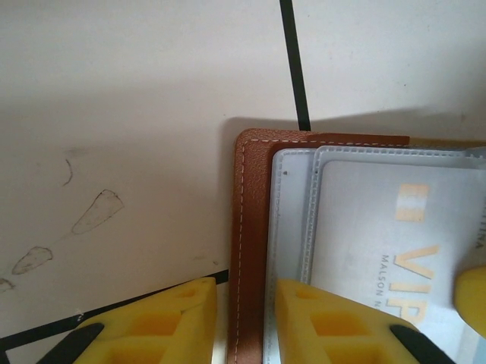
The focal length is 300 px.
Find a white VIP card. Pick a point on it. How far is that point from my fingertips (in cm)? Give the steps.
Where the fingertips would meet: pixel (246, 293), depth ≈ 9.4 cm
White VIP card: pixel (397, 227), depth ≈ 8.6 cm
Forward = object depth - fingertip depth = 8.6 - 9.4 = -0.8 cm
Right of the fingertips ≈ 4.3 cm
Down from the fingertips ≈ -2.2 cm
Straight-line distance = √(forward² + right² + down²) = √((-0.8)² + 4.3² + (-2.2)²) = 4.9 cm
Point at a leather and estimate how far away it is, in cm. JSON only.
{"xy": [257, 144], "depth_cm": 8.6}
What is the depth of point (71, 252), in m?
0.082
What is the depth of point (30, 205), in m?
0.078
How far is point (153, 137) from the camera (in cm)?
8.4
